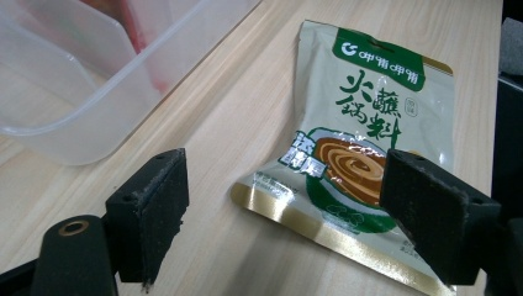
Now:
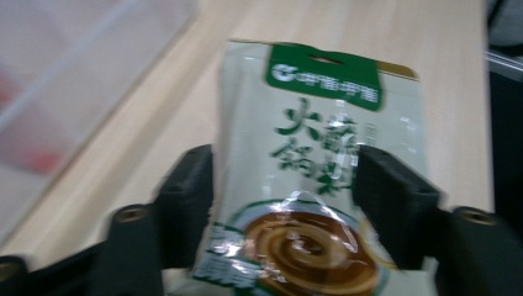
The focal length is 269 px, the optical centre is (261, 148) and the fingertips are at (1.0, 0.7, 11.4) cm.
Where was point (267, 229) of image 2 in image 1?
[331, 147]
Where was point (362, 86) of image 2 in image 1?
[407, 71]
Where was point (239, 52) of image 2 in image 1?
[316, 29]
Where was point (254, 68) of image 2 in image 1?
[327, 42]
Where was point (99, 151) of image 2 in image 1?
[187, 86]
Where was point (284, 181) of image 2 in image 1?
[344, 121]
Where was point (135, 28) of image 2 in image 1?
out of view
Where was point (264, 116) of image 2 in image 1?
[332, 77]
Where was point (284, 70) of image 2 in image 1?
[348, 47]
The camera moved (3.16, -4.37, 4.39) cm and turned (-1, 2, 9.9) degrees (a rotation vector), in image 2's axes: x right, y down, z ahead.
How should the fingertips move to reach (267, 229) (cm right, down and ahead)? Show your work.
In image 1: (331, 147)
Lens distortion: small
Without the rotation = (331, 147) rotated by (1, -2, -9.9) degrees = (320, 131)
Disparity in y = 131 - 229 = -98 px
Pixels from centre = 131 - 148 = -17 px
Depth = (focal length · move down - pixels from centre · move ahead) / disparity = (269 · (-4.37) - (-17) · 4.39) / (-98) = (-1175.53 - (-74.63)) / (-98) = -1100.9 / (-98) = 11.2 cm
Right of the camera = (x - centre x) · depth / focal length = (267 - 261) · 11.2 / 269 = 0.2 cm
Down from the camera = (y - centre y) · depth / focal length = (229 - 148) · 11.2 / 269 = 3.4 cm
From the fingertips = (right, down, depth) - fingertips = (0.2, 3.4, 11.2) - (1.0, 0.7, 11.4) = (-0.8, 2.7, -0.2) cm
Between the fingers? no
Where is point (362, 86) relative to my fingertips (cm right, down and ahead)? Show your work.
In image 1: (407, 71)
Lens distortion: small
Without the rotation = (407, 71) rotated by (1, -2, -9.9) degrees = (380, 44)
Disparity in y = 44 - 86 = -42 px
Pixels from centre = 44 - 148 = -104 px
Depth = (focal length · move down - pixels from centre · move ahead) / disparity = (269 · (-4.37) - (-104) · 4.39) / (-42) = (-1175.53 - (-456.56)) / (-42) = -718.97 / (-42) = 17.1 cm
Right of the camera = (x - centre x) · depth / focal length = (362 - 261) · 17.1 / 269 = 6.4 cm
Down from the camera = (y - centre y) · depth / focal length = (86 - 148) · 17.1 / 269 = -3.9 cm
From the fingertips = (right, down, depth) - fingertips = (6.4, -3.9, 17.1) - (1.0, 0.7, 11.4) = (5.4, -4.6, 5.7) cm
Between the fingers? no
